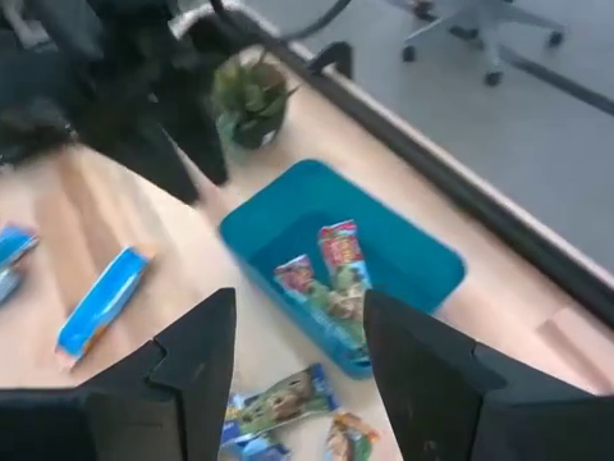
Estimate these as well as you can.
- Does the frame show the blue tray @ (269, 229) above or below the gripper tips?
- above
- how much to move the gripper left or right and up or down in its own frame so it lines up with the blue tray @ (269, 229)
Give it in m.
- 0.003 metres to the left, 0.091 metres down
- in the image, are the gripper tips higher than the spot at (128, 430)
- yes
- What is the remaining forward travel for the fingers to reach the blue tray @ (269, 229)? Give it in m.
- 0.307 metres
